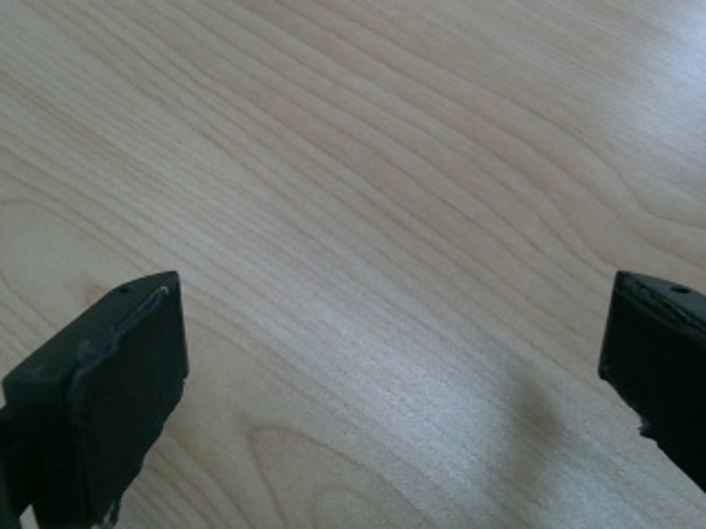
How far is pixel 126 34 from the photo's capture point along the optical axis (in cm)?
17.4

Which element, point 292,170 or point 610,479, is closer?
point 610,479

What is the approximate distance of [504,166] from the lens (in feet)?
0.492

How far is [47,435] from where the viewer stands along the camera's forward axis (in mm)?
58

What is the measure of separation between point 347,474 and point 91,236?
9.4cm

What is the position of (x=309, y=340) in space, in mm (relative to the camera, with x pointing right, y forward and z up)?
(-11, 121, -19)

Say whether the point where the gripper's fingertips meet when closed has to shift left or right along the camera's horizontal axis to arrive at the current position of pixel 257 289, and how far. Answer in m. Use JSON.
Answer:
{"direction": "left", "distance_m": 0.033}

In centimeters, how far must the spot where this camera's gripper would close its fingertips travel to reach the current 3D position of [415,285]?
1.9

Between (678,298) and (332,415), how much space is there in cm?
7.4

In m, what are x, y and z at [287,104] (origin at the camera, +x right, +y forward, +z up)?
(-0.022, 0.159, 0.053)

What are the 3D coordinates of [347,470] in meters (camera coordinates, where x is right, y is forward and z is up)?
(-0.001, 0.107, -0.046)

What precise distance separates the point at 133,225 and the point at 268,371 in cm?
5.8

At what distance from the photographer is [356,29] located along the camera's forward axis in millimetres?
179

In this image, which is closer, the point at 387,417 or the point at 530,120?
the point at 387,417

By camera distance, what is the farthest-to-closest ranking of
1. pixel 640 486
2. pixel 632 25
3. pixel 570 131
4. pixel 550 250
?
pixel 632 25 → pixel 570 131 → pixel 550 250 → pixel 640 486

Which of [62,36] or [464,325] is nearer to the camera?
[464,325]

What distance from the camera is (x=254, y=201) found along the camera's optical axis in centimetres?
14.0

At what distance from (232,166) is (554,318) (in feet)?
0.335

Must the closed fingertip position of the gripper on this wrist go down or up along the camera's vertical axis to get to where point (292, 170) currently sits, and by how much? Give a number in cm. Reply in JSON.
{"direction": "up", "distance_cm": 3.5}

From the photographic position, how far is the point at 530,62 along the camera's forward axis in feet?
0.570

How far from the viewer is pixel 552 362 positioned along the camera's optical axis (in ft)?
0.395

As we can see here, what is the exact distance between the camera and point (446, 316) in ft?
0.411

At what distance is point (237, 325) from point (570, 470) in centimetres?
8.6

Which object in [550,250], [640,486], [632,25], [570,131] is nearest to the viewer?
[640,486]

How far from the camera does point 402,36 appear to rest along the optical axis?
0.178m

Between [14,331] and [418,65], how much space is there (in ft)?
0.488

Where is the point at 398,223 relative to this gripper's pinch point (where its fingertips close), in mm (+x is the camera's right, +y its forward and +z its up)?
(5, 26, 18)
